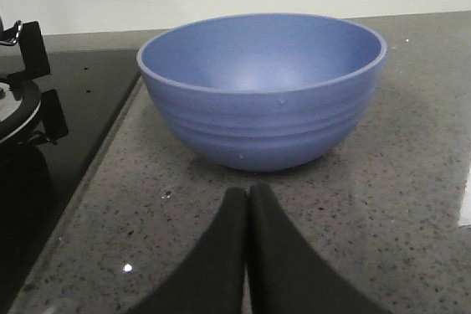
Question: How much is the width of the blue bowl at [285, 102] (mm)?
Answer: 121 millimetres

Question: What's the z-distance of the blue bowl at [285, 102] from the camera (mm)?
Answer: 190 millimetres

